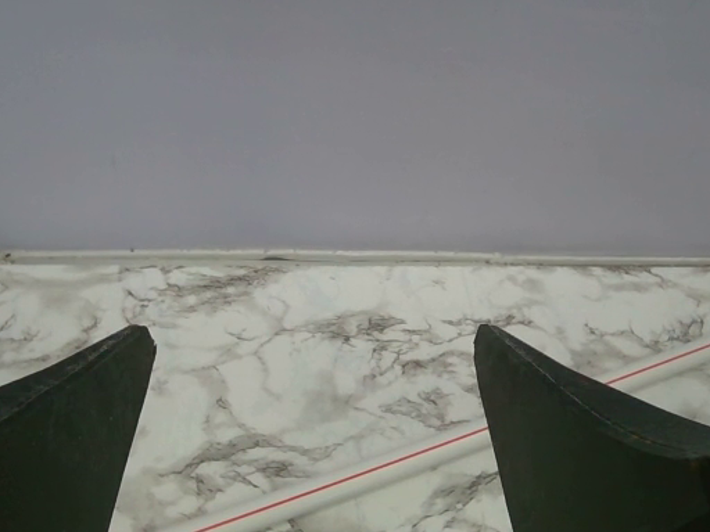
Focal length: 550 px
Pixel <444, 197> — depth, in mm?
Pixel <444, 197> sits 557 millimeters from the camera.

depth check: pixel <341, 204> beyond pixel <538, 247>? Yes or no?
no

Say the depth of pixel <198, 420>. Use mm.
The range from the camera to pixel <198, 420> is 484 millimeters.

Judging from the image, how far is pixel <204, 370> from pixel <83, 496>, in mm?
The real-world distance between pixel <204, 370> and pixel <83, 496> is approximately 416 millimeters.

